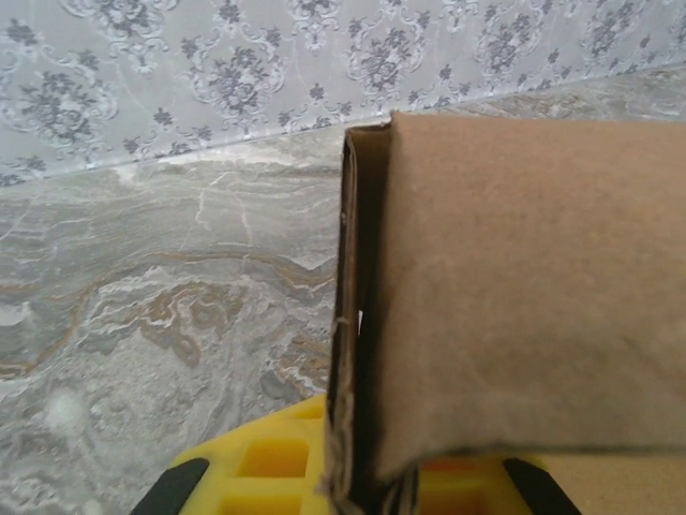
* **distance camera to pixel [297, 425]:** 3 inches.
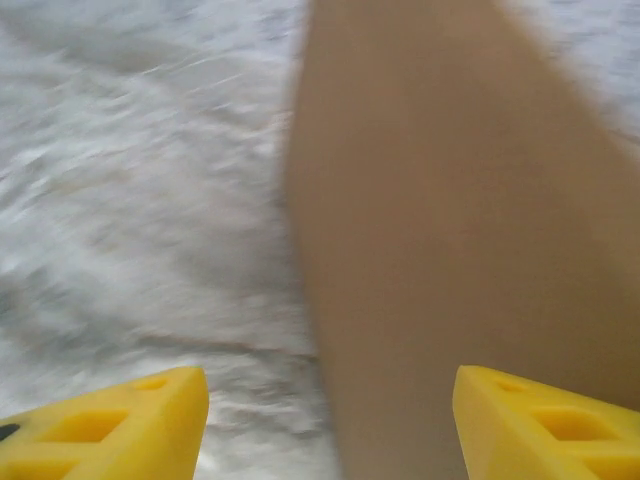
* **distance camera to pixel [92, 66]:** 16 inches.
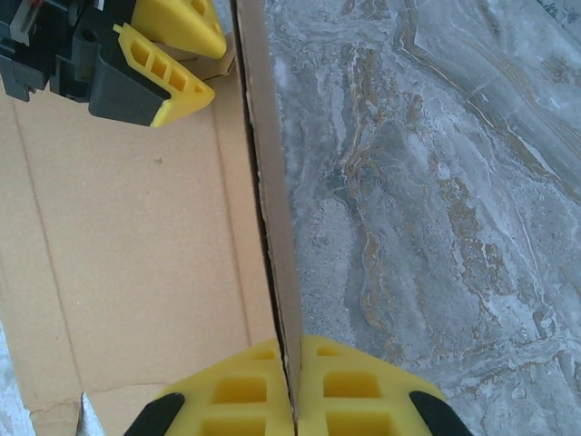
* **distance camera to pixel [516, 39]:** 14 inches.
